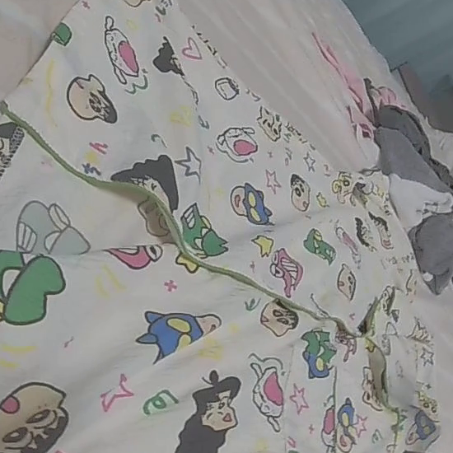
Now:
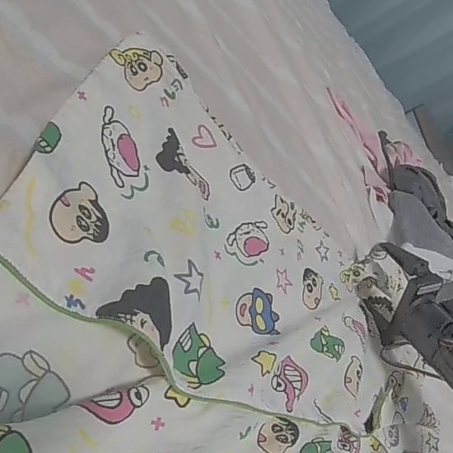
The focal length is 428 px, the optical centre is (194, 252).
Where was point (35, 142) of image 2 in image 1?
[50, 37]
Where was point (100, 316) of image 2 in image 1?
[114, 181]
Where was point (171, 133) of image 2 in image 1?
[166, 42]
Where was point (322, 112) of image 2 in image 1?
[307, 52]
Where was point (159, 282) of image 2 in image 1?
[165, 159]
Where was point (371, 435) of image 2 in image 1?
[366, 336]
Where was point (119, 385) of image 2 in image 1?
[133, 245]
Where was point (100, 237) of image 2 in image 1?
[109, 119]
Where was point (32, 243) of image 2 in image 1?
[52, 116]
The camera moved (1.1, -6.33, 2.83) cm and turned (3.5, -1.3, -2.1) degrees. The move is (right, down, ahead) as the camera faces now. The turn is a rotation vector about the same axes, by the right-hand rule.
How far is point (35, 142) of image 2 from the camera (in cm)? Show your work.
Same point in image 1: (50, 37)
Lens distortion: too large to triangulate
Depth ≈ 24.4 cm
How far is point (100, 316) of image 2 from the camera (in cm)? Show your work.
Same point in image 1: (114, 181)
Lens distortion: small
With the camera's turn undone = (114, 181) rotated by (-3.5, 1.3, 2.1) degrees = (127, 205)
Parallax in y = 205 - 316 = -111 px
Pixels from centre = 205 - 252 = -47 px
Depth = (focal length * move down - pixels from centre * move ahead) / parallax = (428 * (-6.33) - (-47) * 2.83) / (-111) = (-2709.24 - (-133.01)) / (-111) = -2576.23 / (-111) = 23.2 cm
